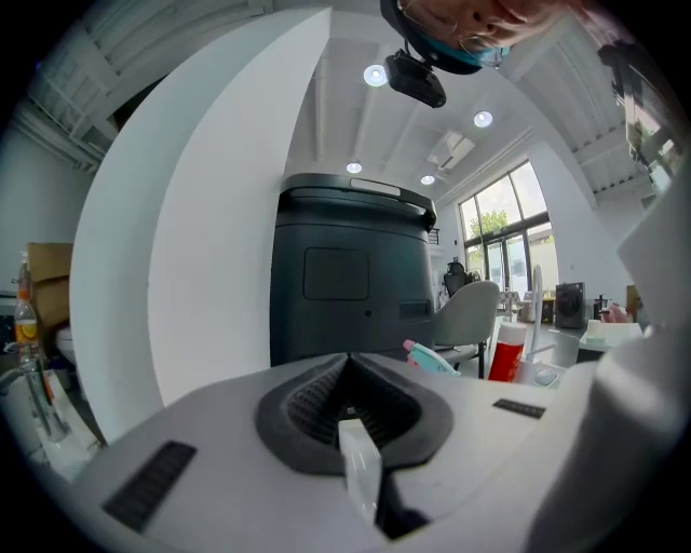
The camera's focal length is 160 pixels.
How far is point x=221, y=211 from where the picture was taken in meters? 0.13
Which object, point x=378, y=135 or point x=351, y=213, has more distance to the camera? point x=378, y=135
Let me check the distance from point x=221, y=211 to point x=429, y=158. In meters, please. 6.02
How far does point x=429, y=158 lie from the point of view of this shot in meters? 4.12
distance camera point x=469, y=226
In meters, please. 4.90
